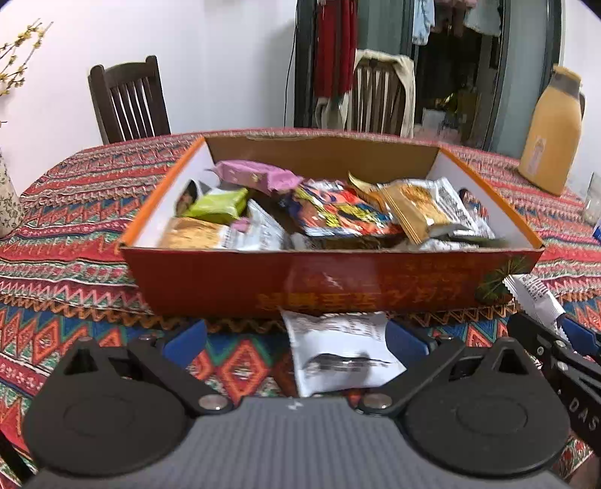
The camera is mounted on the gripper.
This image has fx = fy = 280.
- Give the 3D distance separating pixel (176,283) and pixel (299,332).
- Close to 86 millimetres.
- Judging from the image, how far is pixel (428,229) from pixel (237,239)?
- Somewhere around 141 millimetres.
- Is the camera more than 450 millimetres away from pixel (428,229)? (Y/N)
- N
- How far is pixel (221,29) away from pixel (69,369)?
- Roughly 1906 millimetres in a straight line.
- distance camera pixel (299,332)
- Roughly 170 millimetres from the viewpoint.
